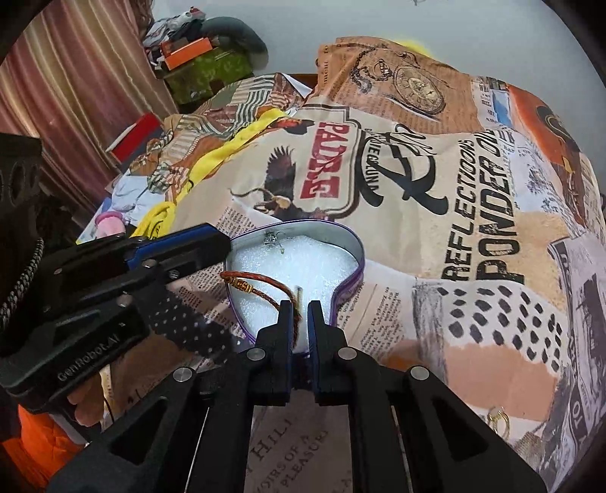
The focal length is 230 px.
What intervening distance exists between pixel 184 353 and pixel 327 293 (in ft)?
0.41

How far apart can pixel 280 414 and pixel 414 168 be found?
232 millimetres

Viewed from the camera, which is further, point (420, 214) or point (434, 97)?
point (434, 97)

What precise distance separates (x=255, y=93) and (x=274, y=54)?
0.77 metres

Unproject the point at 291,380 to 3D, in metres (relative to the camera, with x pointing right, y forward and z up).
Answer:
(-0.001, 0.070, -0.044)

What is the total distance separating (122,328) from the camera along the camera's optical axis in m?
0.07

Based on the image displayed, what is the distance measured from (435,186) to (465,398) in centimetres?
18.4

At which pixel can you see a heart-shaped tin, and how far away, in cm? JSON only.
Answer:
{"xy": [359, 257], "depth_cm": 15.4}

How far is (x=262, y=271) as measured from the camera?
0.17 metres

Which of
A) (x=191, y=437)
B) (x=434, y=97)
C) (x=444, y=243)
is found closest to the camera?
(x=191, y=437)

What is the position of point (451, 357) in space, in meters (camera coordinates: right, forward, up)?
(0.086, 0.098, -0.059)

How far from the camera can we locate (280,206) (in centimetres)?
22.4

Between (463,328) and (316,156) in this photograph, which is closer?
(463,328)

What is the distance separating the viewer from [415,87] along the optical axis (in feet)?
1.17

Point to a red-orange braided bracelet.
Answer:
(265, 282)

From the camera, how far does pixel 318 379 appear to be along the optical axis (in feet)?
0.23

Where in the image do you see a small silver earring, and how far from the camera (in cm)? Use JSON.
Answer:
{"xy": [270, 238], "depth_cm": 18.1}

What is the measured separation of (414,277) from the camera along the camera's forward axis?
0.544 feet

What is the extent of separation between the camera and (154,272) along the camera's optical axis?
0.299 feet

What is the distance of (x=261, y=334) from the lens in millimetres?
93
